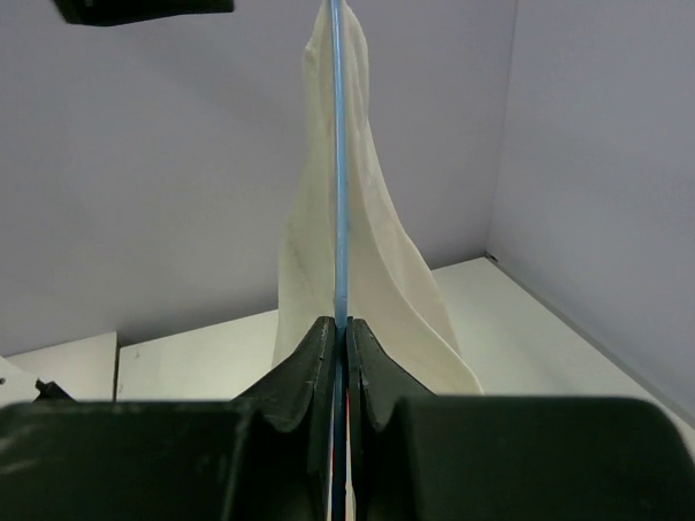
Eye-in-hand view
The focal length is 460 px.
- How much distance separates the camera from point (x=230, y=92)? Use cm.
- 64.3 centimetres
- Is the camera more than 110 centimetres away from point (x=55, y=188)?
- No
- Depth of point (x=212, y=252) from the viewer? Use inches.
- 29.6 inches
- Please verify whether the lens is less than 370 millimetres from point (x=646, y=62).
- No
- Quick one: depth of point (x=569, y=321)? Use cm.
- 76.8 centimetres
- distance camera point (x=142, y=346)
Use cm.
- 73.3 centimetres
